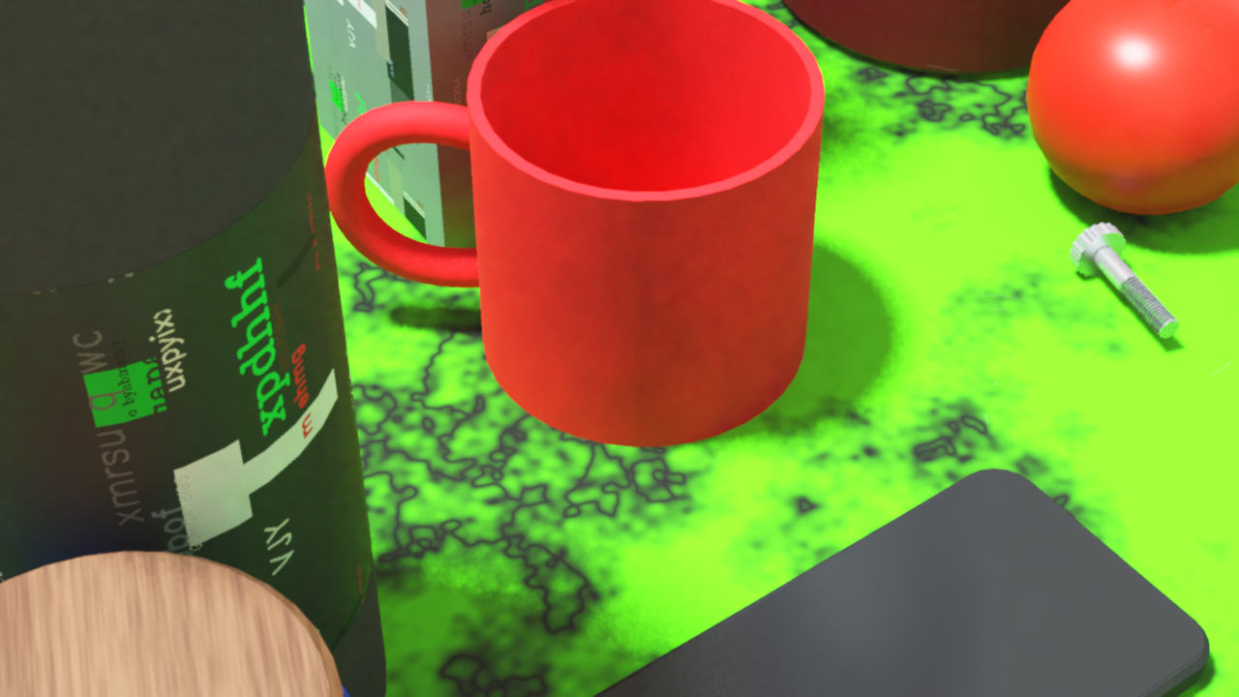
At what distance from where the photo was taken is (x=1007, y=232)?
57.3cm

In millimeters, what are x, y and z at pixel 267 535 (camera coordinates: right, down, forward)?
(-63, 33, 384)

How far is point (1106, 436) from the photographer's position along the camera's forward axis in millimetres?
518

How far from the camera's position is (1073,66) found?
0.55m

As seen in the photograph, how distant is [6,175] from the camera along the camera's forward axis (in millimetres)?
310

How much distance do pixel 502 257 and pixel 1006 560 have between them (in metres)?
0.13

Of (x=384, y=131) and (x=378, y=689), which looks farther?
(x=384, y=131)

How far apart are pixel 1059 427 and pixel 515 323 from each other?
0.13m

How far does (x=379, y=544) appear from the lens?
494 mm

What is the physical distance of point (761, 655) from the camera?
0.46 meters

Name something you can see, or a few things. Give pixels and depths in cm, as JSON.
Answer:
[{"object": "mug", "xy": [616, 267], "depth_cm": 47.7}]

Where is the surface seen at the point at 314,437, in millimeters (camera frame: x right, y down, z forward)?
(-54, 16, 384)

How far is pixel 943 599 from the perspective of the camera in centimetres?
47.1

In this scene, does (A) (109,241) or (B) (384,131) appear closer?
(A) (109,241)

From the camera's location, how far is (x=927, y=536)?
1.589 feet

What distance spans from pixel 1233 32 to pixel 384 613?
0.842 feet

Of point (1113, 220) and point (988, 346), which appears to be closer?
point (988, 346)
